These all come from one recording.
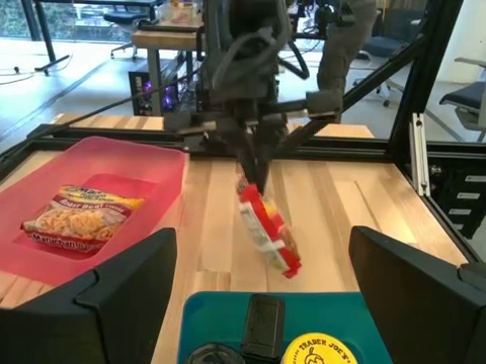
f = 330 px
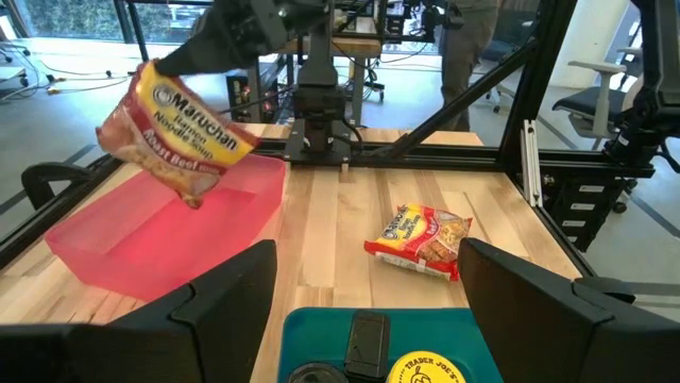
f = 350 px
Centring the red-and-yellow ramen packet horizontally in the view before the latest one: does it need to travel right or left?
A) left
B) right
B
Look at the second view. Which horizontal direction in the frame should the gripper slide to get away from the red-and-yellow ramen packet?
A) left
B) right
B
